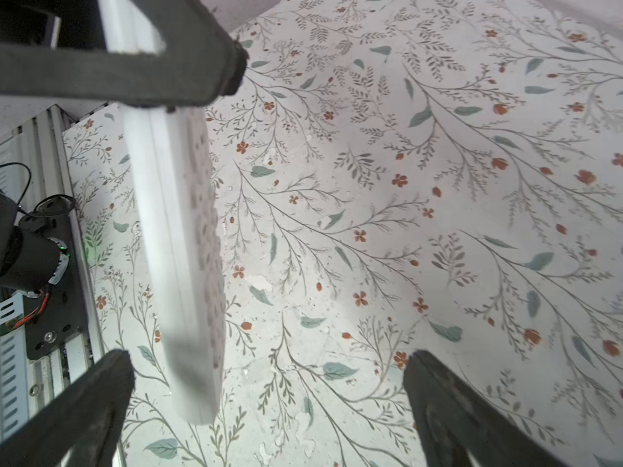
Measure how far the white remote control is from the gripper's fingertips. [millimeters]
Answer: Approximately 74 mm.
